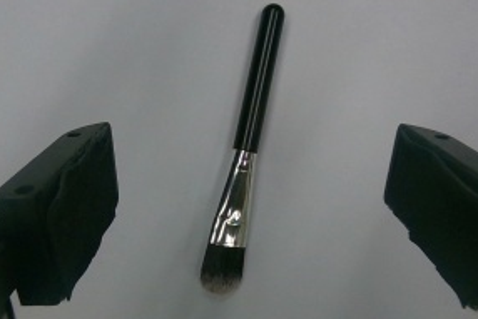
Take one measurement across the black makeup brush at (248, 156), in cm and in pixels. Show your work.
True span ≈ 13.9 cm
Edges: (217, 291), (283, 11)
Apparent span = √((283 - 217)² + (291 - 11)²) = 288 px
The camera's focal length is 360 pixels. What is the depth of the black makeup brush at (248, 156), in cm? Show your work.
Depth = focal length × true span / apparent span = 360 × 13.9 / 288 = 17.4 cm
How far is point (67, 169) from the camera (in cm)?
7.8
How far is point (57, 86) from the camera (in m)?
0.182
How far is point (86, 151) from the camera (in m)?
0.087
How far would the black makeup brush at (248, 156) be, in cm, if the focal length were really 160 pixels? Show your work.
Depth = focal length × true span / apparent span = 160 × 13.9 / 288 = 7.7 cm
